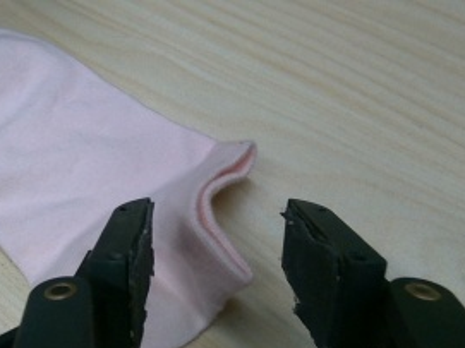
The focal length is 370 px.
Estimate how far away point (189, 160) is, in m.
0.138
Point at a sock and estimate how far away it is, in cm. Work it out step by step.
Location: (33, 143)
Edges: (14, 259), (128, 98)
Apparent size = √((128 - 14)² + (259 - 98)²) = 197 px
Physical size ≈ 7.9 cm
Depth = focal length · physical size / apparent size = 370 · 7.9 / 197 = 14.8 cm
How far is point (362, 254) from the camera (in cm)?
7.0
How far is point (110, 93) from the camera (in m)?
0.161
